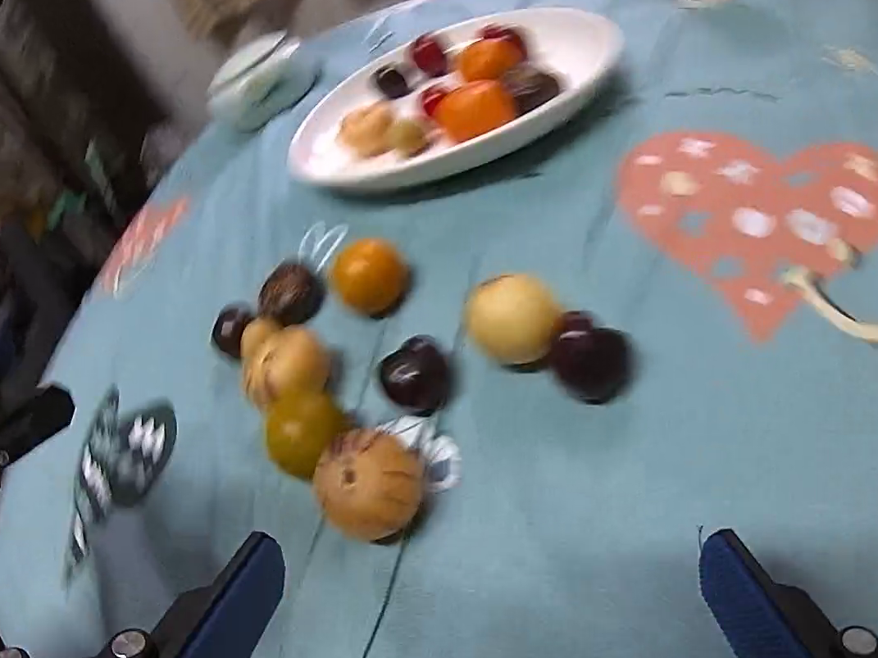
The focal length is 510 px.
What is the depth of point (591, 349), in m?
0.177
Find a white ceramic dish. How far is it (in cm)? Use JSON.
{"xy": [575, 44], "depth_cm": 31.6}
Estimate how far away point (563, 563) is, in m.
0.164
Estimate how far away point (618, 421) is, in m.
0.183
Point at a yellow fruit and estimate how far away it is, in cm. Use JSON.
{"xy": [511, 315], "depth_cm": 18.5}
